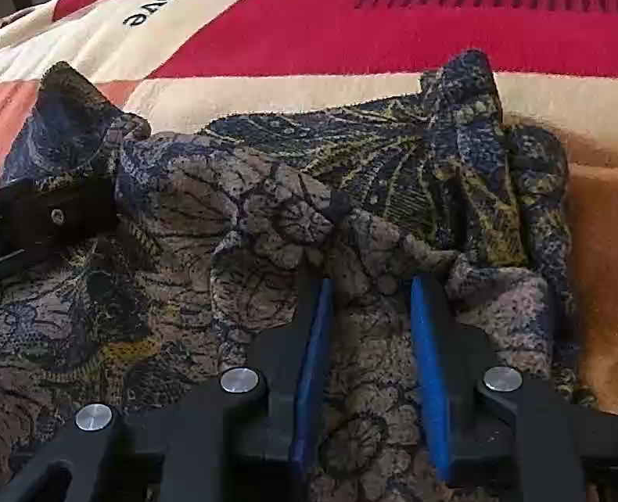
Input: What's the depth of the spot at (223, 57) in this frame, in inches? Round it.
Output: 9 inches
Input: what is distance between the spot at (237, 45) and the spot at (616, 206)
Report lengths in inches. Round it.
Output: 7 inches
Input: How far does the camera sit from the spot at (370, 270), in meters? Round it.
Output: 0.12 meters
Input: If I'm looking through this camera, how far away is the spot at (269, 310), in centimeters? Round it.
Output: 12 centimeters
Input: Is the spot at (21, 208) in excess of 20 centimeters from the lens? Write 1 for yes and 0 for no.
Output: 0
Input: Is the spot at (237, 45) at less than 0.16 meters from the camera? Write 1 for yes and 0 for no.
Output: 0
